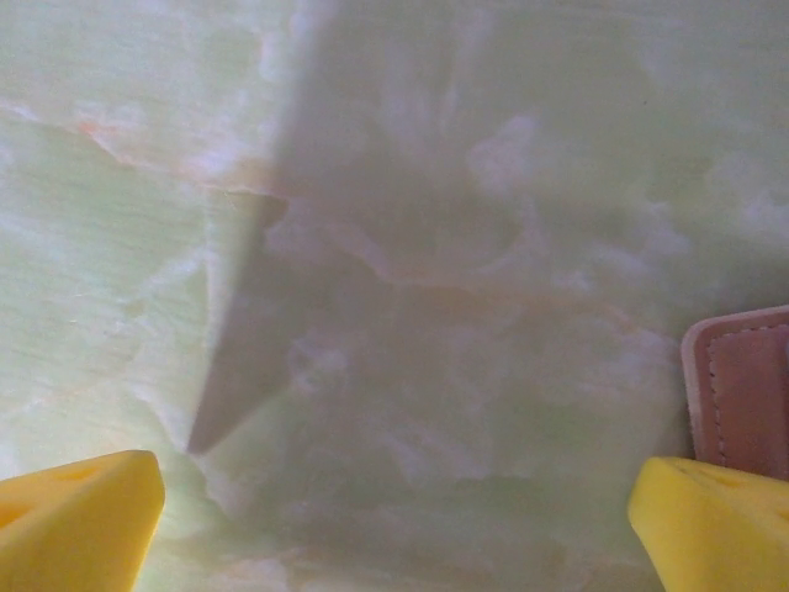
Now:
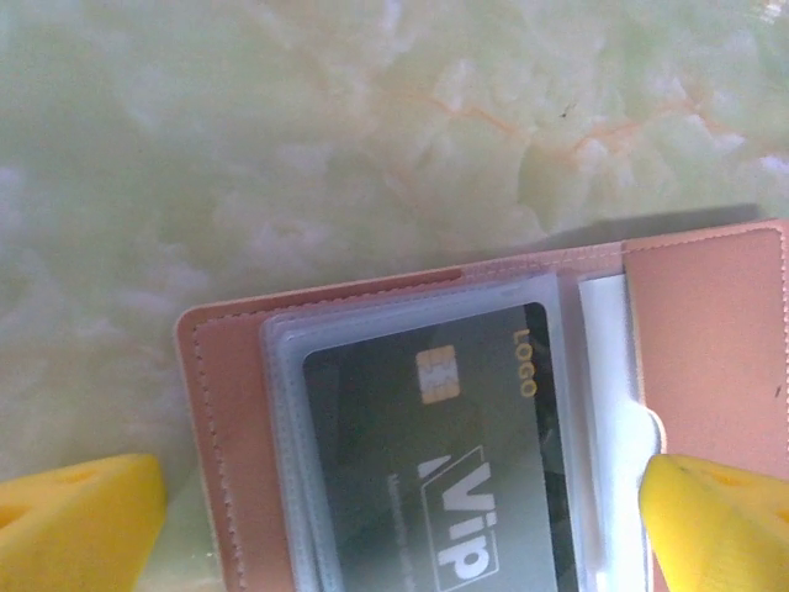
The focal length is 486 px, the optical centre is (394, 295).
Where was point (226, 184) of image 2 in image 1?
[725, 144]
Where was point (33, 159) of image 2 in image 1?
[548, 112]
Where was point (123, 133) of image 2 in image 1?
[632, 88]
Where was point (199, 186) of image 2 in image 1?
[696, 145]
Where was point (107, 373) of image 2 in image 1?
[576, 326]
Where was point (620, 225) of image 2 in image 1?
out of view
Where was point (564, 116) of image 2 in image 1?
out of view
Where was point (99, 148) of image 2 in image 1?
[606, 102]
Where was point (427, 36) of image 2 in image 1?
out of view
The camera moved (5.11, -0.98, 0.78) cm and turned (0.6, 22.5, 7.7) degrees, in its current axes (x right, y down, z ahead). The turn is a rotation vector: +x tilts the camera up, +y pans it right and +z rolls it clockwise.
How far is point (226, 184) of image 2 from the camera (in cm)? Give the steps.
In image 1: (725, 144)
Lens distortion: small
With the camera's turn undone = (725, 144) rotated by (-0.6, -22.5, -7.7) degrees = (477, 147)
Parallax in x = 477 - 226 = 251 px
Pixels from centre = 477 - 394 = 83 px
Depth = (focal length × move right - pixels from centre × move ahead) / parallax = (486 × 5.11 - 83 × 0.78) / 251 = (2483.46 - 64.74) / 251 = 2418.72 / 251 = 9.6 cm
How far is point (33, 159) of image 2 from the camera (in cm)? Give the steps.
In image 1: (548, 112)
Lens distortion: small
With the camera's turn undone = (548, 112) rotated by (-0.6, -22.5, -7.7) degrees = (328, 118)
Parallax in x = 328 - 33 = 295 px
Pixels from centre = 328 - 394 = -66 px
Depth = (focal length × move right - pixels from centre × move ahead) / parallax = (486 × 5.11 - (-66) × 0.78) / 295 = (2483.46 - (-51.48)) / 295 = 2534.94 / 295 = 8.6 cm
